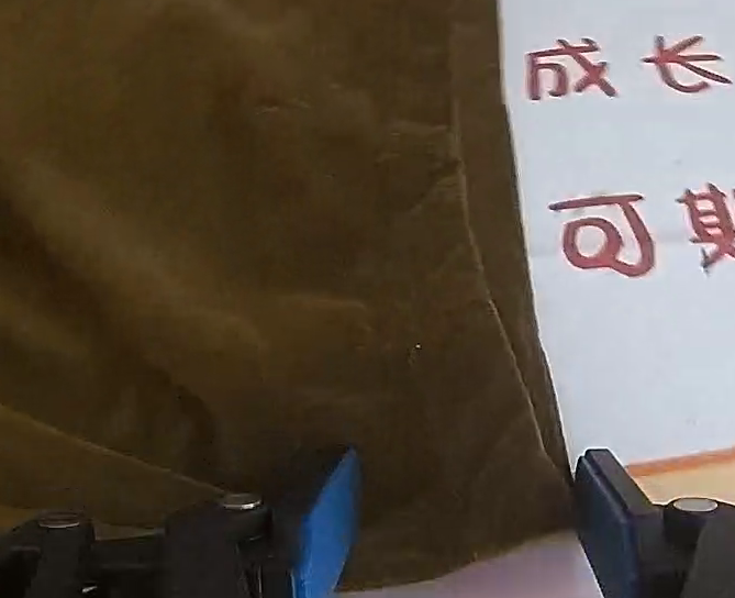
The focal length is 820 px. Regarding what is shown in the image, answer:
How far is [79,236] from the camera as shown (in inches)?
7.75

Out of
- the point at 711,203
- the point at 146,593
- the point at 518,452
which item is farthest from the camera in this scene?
the point at 711,203

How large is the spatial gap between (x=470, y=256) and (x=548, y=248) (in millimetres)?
21

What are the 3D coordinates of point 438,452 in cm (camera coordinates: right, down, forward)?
(1.3, 2.8, 14.7)

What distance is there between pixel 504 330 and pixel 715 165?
80 mm

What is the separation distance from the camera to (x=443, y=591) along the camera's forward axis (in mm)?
152

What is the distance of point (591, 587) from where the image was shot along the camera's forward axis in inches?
5.85

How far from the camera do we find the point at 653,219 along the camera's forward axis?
19.5 centimetres

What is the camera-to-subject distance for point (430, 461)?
146 millimetres

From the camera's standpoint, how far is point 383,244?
0.632ft

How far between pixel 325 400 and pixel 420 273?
0.149ft

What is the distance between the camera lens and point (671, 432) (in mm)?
165

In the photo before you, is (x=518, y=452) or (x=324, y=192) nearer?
(x=518, y=452)

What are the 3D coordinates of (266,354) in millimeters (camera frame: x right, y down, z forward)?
(-21, 11, 169)

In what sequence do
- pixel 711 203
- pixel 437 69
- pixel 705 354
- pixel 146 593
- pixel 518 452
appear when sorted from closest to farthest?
pixel 146 593 → pixel 518 452 → pixel 705 354 → pixel 711 203 → pixel 437 69

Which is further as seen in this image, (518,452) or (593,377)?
(593,377)

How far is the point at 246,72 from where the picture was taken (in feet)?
0.726

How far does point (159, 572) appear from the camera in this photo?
3.37 inches

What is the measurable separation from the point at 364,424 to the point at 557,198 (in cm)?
8.5

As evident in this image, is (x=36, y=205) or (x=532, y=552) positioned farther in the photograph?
(x=36, y=205)

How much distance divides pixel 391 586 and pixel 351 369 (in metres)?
0.044

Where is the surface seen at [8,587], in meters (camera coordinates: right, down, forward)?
(-0.041, 0.032, 0.082)

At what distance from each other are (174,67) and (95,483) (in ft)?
0.420
